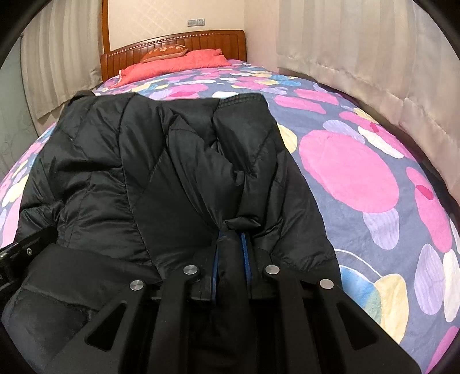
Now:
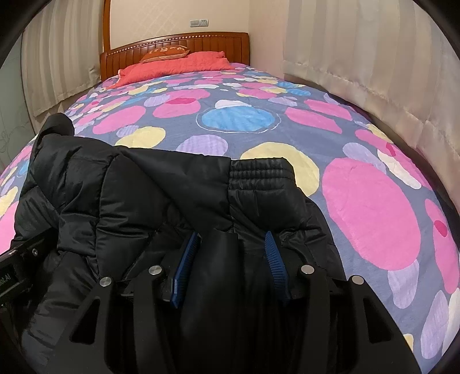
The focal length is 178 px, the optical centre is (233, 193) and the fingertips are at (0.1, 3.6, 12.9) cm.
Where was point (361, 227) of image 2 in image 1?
[333, 177]
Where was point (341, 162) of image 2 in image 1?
[319, 132]
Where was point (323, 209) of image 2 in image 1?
[298, 163]
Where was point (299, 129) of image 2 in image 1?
[284, 111]
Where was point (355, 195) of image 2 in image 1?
[328, 156]
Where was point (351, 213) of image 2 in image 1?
[324, 167]
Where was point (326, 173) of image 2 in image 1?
[303, 140]
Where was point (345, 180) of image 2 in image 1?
[320, 145]
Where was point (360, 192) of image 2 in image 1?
[333, 154]
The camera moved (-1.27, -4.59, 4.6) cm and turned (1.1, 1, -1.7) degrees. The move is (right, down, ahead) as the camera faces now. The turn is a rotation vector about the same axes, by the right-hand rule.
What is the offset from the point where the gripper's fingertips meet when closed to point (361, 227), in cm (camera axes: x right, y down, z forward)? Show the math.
In image 1: (333, 177)
Lens distortion: too large to triangulate
Depth ≈ 14.1 cm
Right of the camera ≈ 12.9 cm
Down from the camera ≈ 3.4 cm
Offset = (right, down, depth) - fingertips = (12.9, 3.4, 14.1) - (0.1, 3.6, 12.9) = (12.8, -0.2, 1.2) cm
Would closing now pinch that exact spot? no
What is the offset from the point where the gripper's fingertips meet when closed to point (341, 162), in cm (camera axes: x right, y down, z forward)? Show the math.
In image 1: (319, 132)
Lens distortion: too large to triangulate
Depth ≈ 21.7 cm
Right of the camera ≈ 15.6 cm
Down from the camera ≈ -4.5 cm
Offset = (right, down, depth) - fingertips = (15.6, -4.5, 21.7) - (0.1, 3.6, 12.9) = (15.5, -8.1, 8.8) cm
Would closing now pinch that exact spot? no
